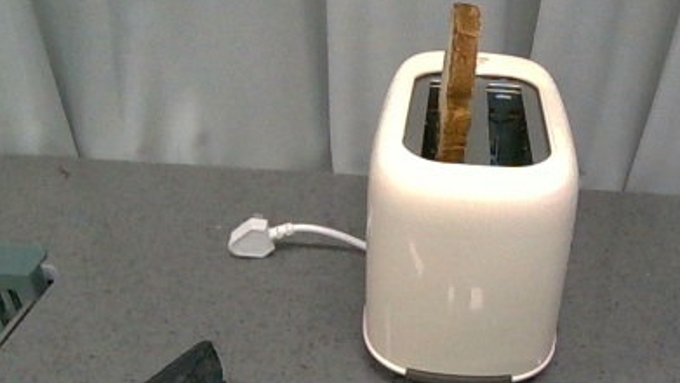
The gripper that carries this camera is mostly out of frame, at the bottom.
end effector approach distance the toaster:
0.277 m
